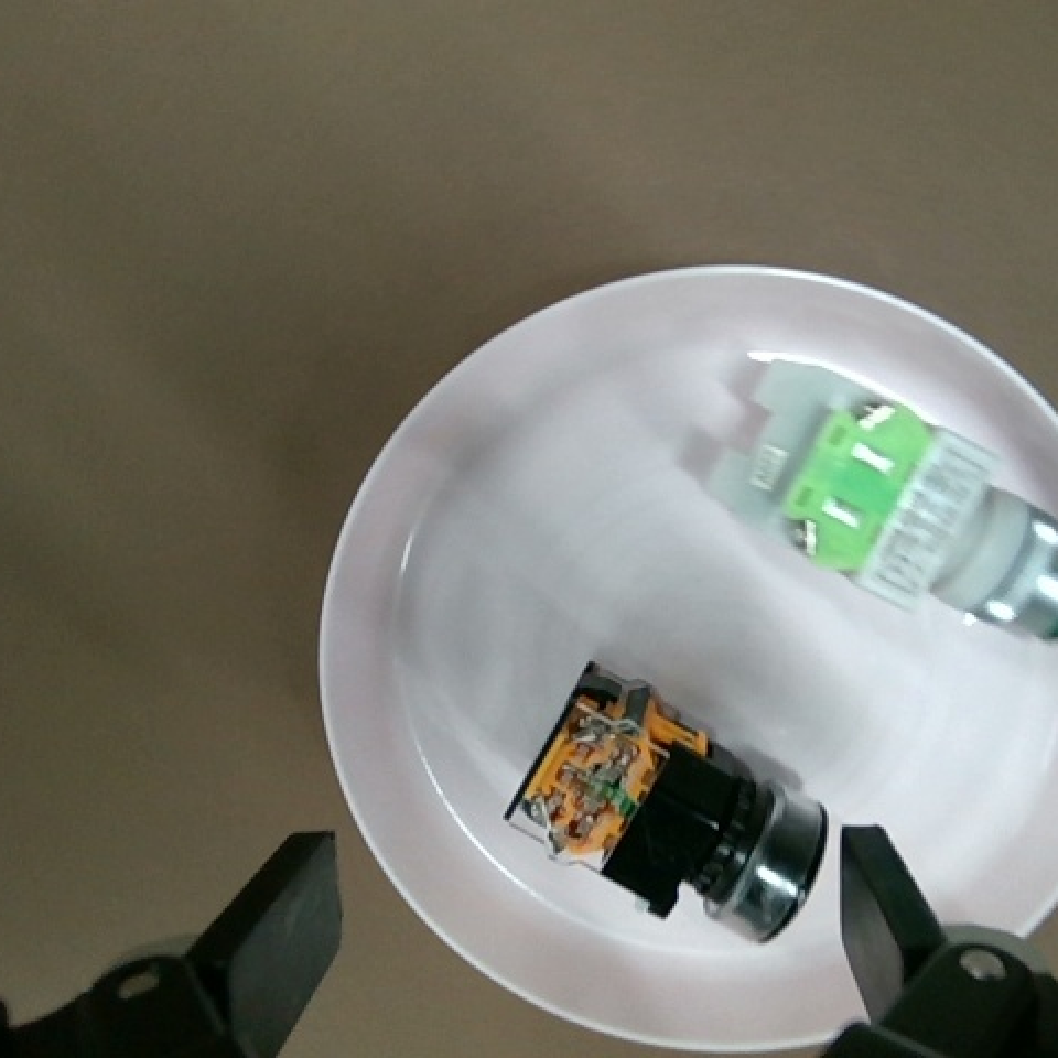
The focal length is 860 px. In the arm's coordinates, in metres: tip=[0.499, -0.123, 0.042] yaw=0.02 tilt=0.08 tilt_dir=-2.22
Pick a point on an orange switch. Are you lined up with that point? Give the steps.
Orange switch: at (660, 803)
Spot straight below the gripper: (598, 788)
Gap right in the picture: about 0.013 m
Gap up in the picture: about -0.003 m
Picture right, in the arm's axes = (cos(yaw), sin(yaw)) = (cos(0.02), sin(0.02)) = (1.000, 0.020)
Picture up, in the arm's axes = (-sin(yaw), cos(yaw)) = (-0.020, 1.000)
Move = gap right * picture right + gap up * picture up = 0.013 * (1.000, 0.020) + (-0.003) * (-0.020, 1.000) = (0.013, -0.003) m
Target = tip + move = (0.499, -0.123) + (0.013, -0.003) = (0.512, -0.126) m
Length of the move = sqrt(0.013^2 + (-0.003)^2) = 0.013 m
Lined up (within 0.02 m)? 0.013 < 0.02, so yes
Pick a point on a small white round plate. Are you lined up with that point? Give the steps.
Small white round plate: at (406, 664)
Spot straight below the gripper: (598, 788)
Gap right in the picture: about -0.050 m
Gap up in the picture: about 0.020 m
Picture right, in the arm's axes = (cos(yaw), sin(yaw)) = (cos(0.02), sin(0.02)) = (1.000, 0.020)
Picture up, in the arm's axes = (-sin(yaw), cos(yaw)) = (-0.020, 1.000)
Move = gap right * picture right + gap up * picture up = -0.050 * (1.000, 0.020) + 0.020 * (-0.020, 1.000) = (-0.050, 0.019) m
Target = tip + move = (0.499, -0.123) + (-0.050, 0.019) = (0.449, -0.104) m
Length of the move = sqrt((-0.050)^2 + 0.019^2) = 0.053 m
Lined up (within 0.02 m)? 0.053 >= 0.02, so no
